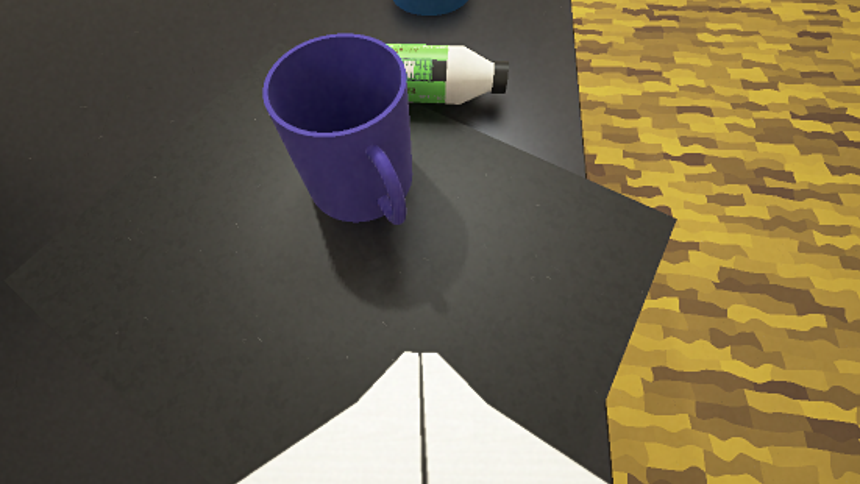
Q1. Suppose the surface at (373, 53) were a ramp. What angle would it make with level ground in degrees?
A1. 90

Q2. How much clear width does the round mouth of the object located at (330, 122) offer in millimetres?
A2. 92

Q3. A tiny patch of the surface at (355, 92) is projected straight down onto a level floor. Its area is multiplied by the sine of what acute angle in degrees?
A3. 0

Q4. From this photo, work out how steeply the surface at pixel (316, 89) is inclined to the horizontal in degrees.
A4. 90

